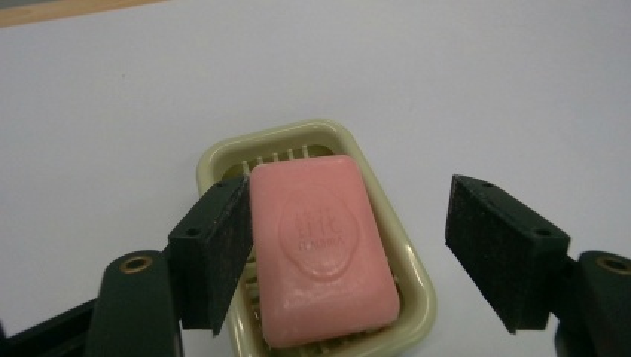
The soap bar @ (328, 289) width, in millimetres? 49 millimetres
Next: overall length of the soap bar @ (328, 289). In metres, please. 0.074 metres
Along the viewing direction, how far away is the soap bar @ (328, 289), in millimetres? 117 millimetres
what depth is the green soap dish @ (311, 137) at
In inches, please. 7.2 inches
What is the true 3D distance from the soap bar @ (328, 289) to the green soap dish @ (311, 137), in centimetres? 9.1 centimetres
